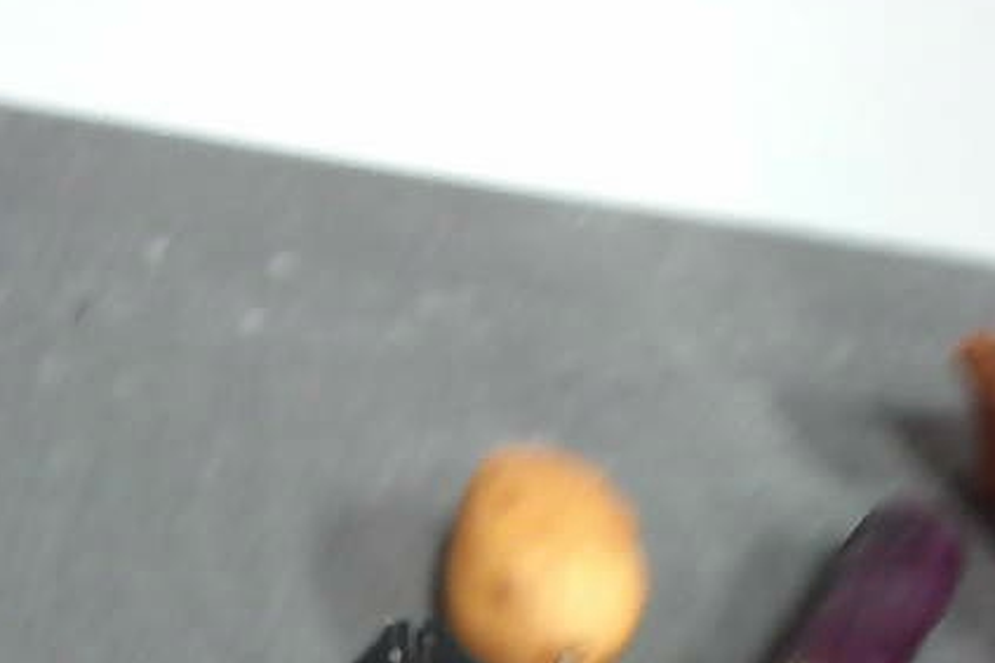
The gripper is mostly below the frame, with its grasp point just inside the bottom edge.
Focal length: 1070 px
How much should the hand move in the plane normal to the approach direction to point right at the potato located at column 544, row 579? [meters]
Right by 0.039 metres, down by 0.076 metres

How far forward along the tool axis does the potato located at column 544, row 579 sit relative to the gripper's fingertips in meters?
0.165 metres

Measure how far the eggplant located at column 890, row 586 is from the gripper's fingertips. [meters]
0.288 metres

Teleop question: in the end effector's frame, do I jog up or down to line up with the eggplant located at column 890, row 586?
Down

